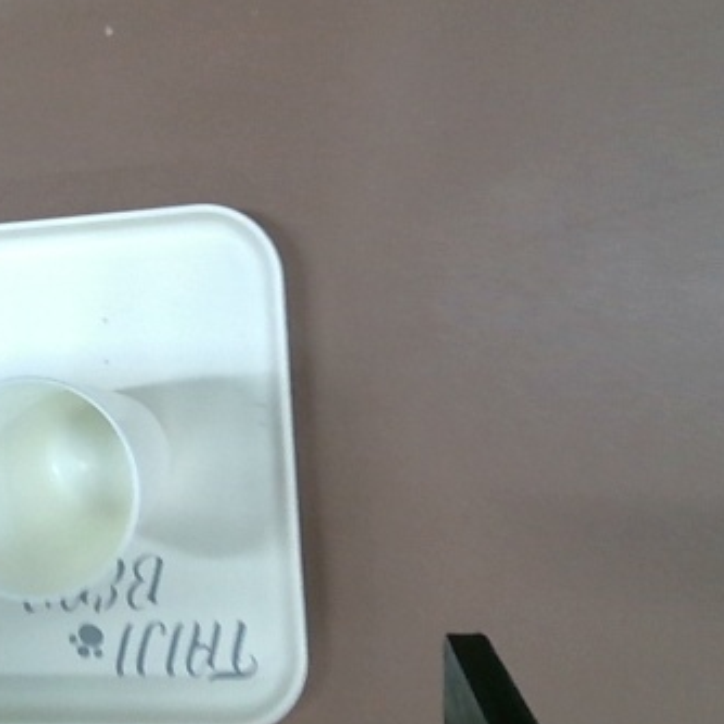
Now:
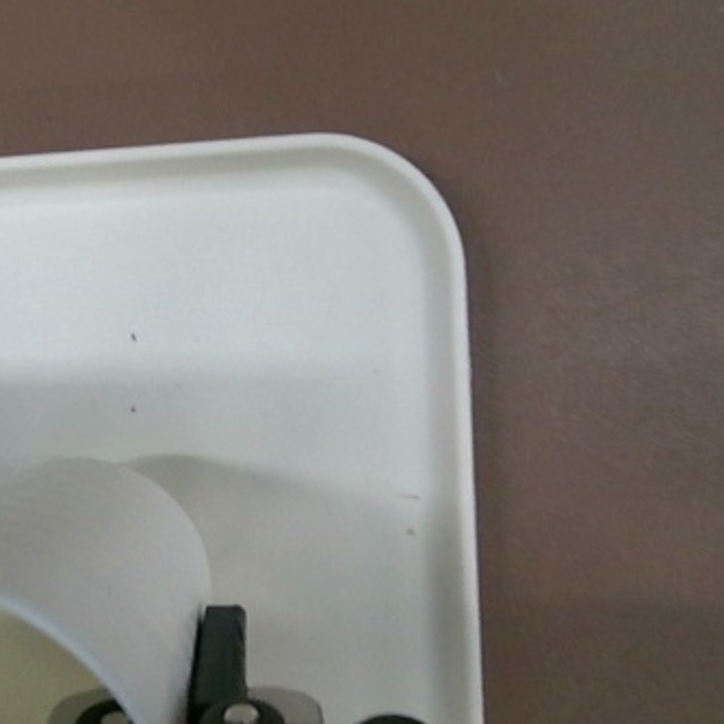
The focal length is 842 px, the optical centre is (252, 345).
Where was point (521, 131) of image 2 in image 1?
[319, 195]
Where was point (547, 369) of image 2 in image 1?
[336, 331]
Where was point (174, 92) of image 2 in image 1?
[123, 176]
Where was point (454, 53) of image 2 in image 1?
[281, 150]
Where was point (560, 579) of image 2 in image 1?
[345, 448]
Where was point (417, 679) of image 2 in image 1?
[268, 505]
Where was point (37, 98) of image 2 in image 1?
[44, 181]
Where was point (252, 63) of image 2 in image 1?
[167, 159]
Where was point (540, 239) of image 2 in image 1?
[331, 257]
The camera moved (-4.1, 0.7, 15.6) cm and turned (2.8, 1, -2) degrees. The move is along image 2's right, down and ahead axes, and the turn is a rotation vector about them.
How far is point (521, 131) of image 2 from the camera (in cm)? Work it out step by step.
In image 1: (319, 195)
Lens distortion: small
Without the rotation = (319, 195) rotated by (-2.8, -1, 2) degrees = (308, 239)
Disparity in x = 308 − 521 = -213 px
Pixels from centre = 308 − 252 = 56 px
Depth = (focal length × move right − pixels from centre × move ahead) / disparity = (842 × (-4.1) − 56 × 15.6) / (-213) = (-3452.2 − 873.6) / (-213) = -4325.8 / (-213) = 20.3 cm
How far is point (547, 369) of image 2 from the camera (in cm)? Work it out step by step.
In image 1: (336, 331)
Lens distortion: small
Without the rotation = (336, 331) rotated by (-2.8, -1, 2) degrees = (321, 375)
Disparity in x = 321 − 547 = -226 px
Pixels from centre = 321 − 252 = 69 px
Depth = (focal length × move right − pixels from centre × move ahead) / disparity = (842 × (-4.1) − 69 × 15.6) / (-226) = (-3452.2 − 1076.4) / (-226) = -4528.6 / (-226) = 20.0 cm
